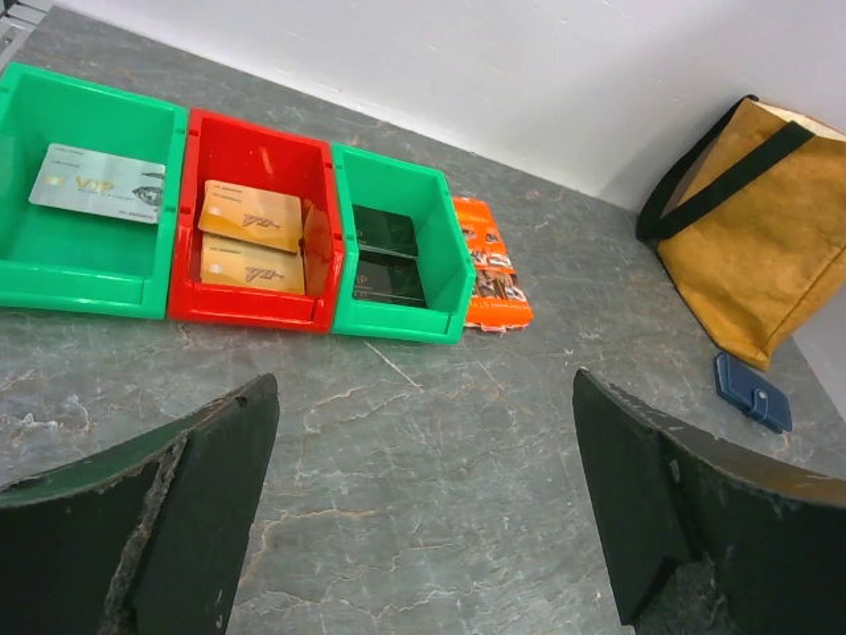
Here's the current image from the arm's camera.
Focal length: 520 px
What's the camera depth reading for the dark card at (386, 232)?
=> about 21.2in
